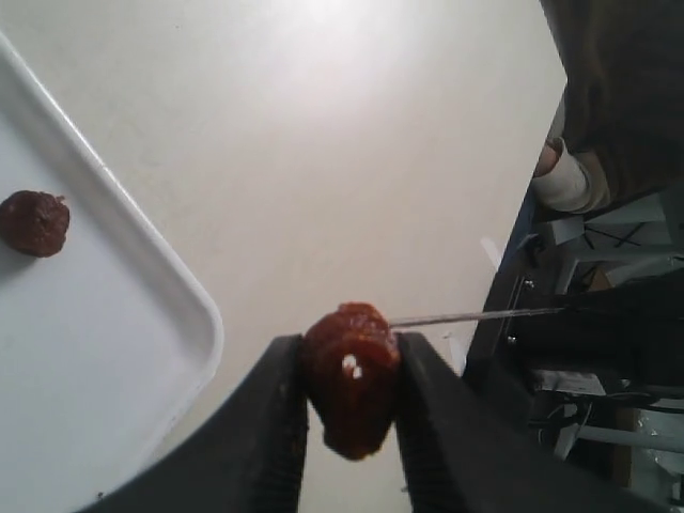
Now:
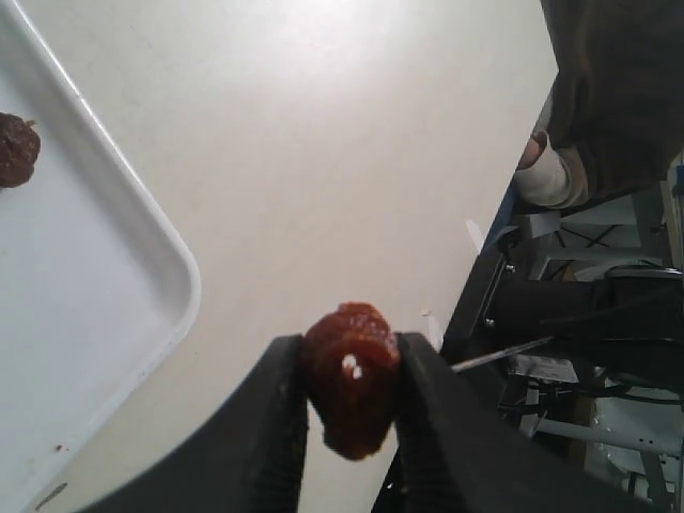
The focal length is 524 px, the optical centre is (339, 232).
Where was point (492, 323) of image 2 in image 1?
[514, 340]
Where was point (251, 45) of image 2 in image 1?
[259, 96]
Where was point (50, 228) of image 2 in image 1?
[83, 289]
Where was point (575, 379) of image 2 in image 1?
[602, 392]
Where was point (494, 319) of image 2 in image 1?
[516, 336]
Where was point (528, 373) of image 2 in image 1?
[555, 388]
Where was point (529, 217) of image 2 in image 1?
[551, 224]
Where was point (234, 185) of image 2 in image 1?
[250, 230]
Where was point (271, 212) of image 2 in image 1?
[287, 251]
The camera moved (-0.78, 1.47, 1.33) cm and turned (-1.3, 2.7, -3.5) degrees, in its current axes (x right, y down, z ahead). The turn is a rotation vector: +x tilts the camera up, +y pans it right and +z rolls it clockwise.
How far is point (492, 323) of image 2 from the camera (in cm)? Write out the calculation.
In image 1: (514, 340)
Lens distortion: small
Without the rotation = (514, 340) rotated by (1.3, -2.7, 3.5) degrees = (480, 336)
Disparity in y = 336 - 323 = 13 px
Pixels from centre = 336 - 232 = 104 px
Depth = (focal length · move down - pixels from centre · move ahead) / disparity = (524 · 1.47 - 104 · 1.33) / 13 = (770.28 - 138.32) / 13 = 631.96 / 13 = 48.6 cm
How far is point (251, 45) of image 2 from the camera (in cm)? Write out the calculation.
In image 1: (259, 96)
Lens distortion: small
Without the rotation = (259, 96) rotated by (1.3, -2.7, 3.5) degrees = (242, 77)
Disparity in y = 77 - 45 = 32 px
Pixels from centre = 77 - 232 = -155 px
Depth = (focal length · move down - pixels from centre · move ahead) / disparity = (524 · 1.47 - (-155) · 1.33) / 32 = (770.28 - (-206.15)) / 32 = 976.43 / 32 = 30.5 cm
